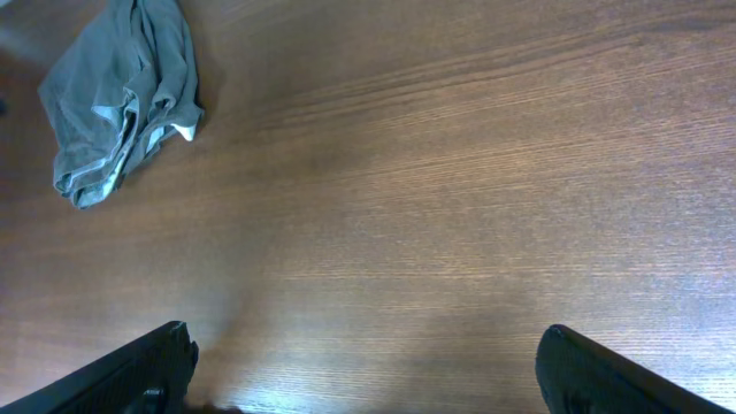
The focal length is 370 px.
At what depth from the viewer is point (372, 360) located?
36.1 cm

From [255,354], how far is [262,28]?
397 millimetres

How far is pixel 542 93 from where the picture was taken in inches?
12.92

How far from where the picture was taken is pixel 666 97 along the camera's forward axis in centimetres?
29.0

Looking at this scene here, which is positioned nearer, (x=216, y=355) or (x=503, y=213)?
(x=503, y=213)

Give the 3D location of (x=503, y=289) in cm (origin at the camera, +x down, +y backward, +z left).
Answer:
(7.2, -32.1, -12.0)

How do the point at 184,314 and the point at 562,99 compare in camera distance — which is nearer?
the point at 562,99

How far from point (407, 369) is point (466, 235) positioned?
136 mm

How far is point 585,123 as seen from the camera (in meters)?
0.311

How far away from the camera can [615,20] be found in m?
0.311

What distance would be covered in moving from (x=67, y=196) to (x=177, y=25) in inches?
12.10

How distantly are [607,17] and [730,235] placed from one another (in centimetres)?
19.5

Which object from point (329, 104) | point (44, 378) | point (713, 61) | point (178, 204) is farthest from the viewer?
point (44, 378)

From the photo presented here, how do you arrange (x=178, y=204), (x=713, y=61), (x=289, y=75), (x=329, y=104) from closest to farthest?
(x=713, y=61)
(x=329, y=104)
(x=289, y=75)
(x=178, y=204)

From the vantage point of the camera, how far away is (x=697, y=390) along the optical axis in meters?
0.262

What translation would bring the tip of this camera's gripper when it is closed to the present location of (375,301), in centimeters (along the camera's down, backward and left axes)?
(6.0, -27.2, -1.1)

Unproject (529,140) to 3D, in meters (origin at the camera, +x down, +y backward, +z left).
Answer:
(-0.057, -0.327, -0.145)

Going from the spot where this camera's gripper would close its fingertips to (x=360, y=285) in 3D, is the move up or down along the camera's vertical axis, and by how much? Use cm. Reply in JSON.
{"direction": "down", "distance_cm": 4.6}

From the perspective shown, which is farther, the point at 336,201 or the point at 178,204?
the point at 178,204

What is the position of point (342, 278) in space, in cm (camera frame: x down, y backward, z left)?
(7.5, -38.4, 2.3)

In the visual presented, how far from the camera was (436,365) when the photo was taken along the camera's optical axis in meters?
0.337

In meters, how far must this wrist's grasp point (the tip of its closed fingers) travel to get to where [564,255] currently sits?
0.267

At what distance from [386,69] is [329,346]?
0.966 feet

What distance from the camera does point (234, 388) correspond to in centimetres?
42.3

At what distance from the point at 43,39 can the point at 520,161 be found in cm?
86.8

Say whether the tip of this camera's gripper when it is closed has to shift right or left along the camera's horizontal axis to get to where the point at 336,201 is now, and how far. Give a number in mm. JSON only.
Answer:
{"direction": "left", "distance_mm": 30}

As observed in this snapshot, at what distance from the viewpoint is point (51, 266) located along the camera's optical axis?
0.595 metres
